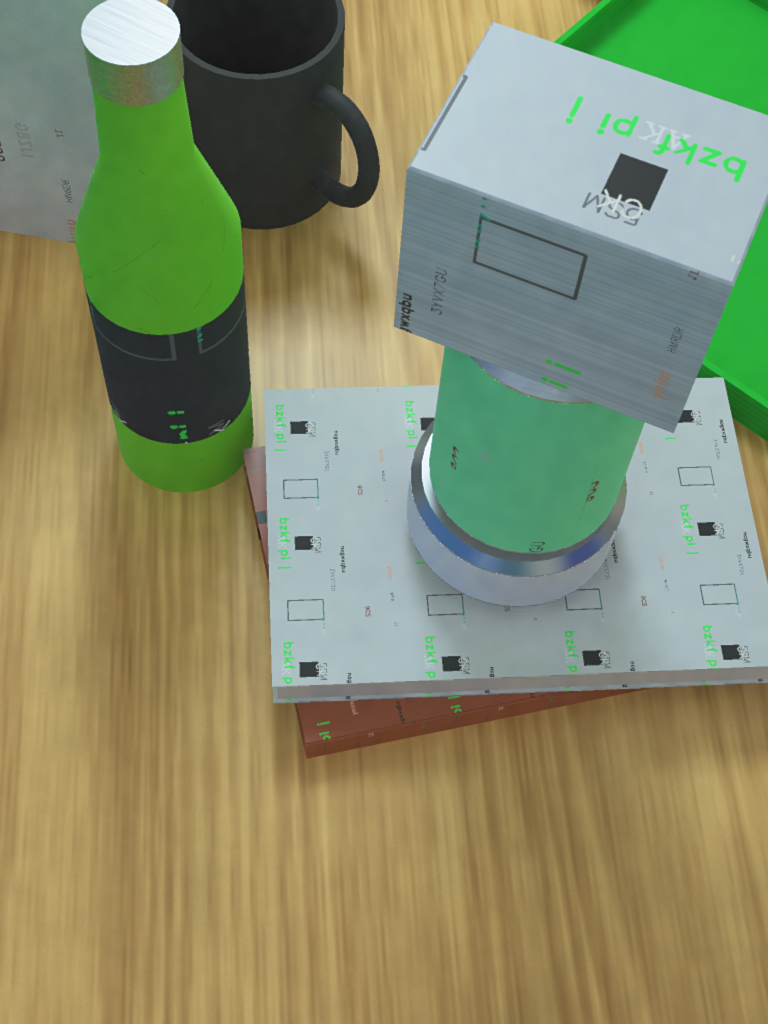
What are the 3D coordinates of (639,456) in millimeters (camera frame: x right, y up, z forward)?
(108, 23, 613)

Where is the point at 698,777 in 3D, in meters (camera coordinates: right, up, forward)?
(0.125, -0.106, 0.578)

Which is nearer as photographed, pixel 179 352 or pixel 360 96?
pixel 179 352

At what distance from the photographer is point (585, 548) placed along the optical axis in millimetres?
551

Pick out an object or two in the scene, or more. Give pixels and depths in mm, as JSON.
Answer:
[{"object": "box", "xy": [580, 223], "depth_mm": 390}, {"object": "mug", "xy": [274, 114], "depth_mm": 641}]

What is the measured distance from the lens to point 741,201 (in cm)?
39.6

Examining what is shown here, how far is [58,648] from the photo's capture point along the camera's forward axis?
593 mm

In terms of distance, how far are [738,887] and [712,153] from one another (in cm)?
29.1

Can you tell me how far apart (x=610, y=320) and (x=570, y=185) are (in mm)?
41

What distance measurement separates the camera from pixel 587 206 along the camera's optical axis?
39.3 centimetres

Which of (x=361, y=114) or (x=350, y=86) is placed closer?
(x=361, y=114)

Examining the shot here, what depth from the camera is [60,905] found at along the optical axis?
1.779 ft

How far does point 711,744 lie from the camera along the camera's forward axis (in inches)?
23.05

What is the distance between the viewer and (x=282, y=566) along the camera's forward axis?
0.58 metres

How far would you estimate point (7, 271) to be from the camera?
27.02 inches

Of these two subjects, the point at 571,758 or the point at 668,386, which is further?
the point at 571,758

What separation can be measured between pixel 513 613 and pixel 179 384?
0.16 meters

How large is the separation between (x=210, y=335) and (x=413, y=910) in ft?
0.75
